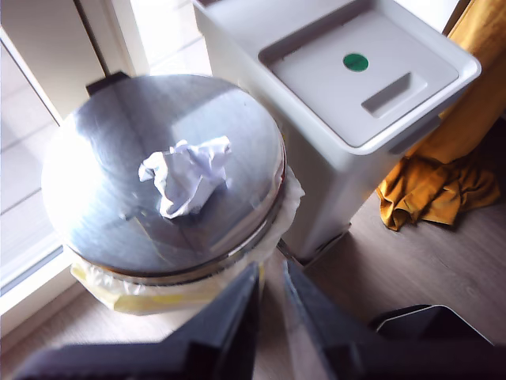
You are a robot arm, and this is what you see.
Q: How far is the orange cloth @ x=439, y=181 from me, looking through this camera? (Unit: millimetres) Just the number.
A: 1177
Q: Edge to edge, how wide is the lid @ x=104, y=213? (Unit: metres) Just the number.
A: 0.282
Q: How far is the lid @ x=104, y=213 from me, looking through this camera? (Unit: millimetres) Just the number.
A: 402
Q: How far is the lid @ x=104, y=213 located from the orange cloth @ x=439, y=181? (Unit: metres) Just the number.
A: 1.087
